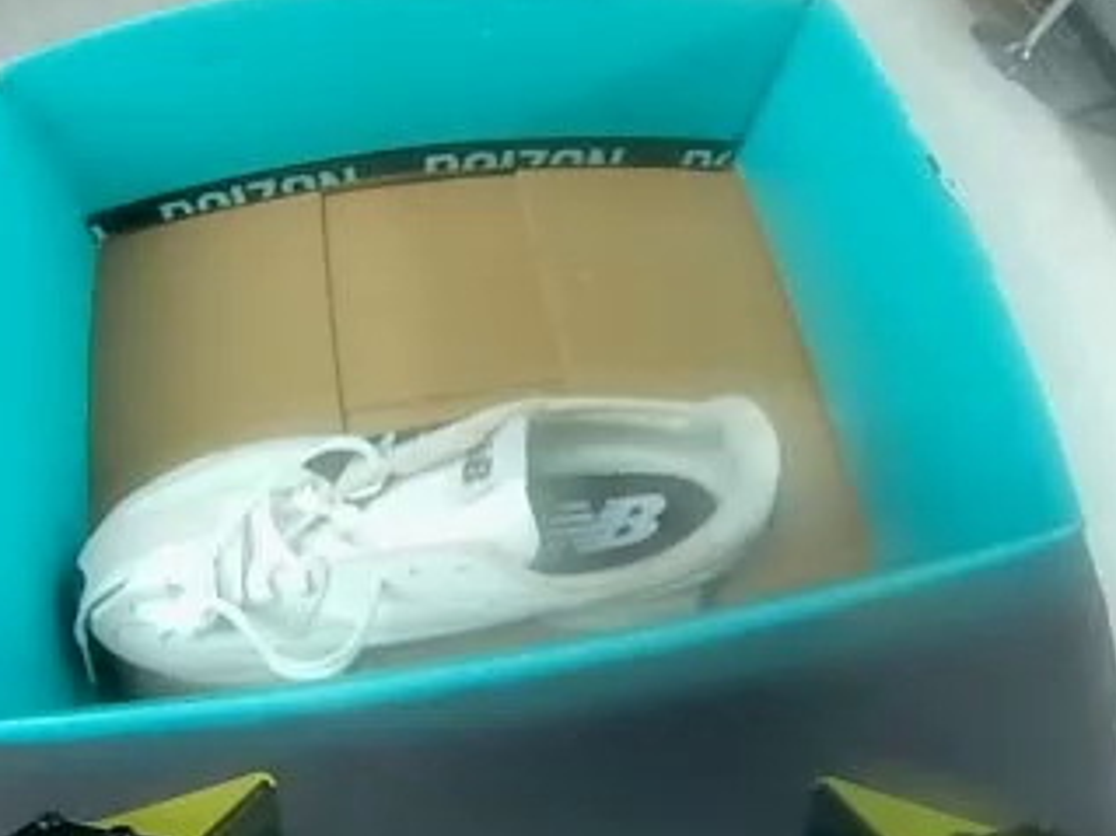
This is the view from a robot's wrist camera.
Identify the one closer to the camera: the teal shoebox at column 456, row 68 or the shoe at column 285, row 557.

The shoe.

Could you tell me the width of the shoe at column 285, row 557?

Around 7.0 cm.

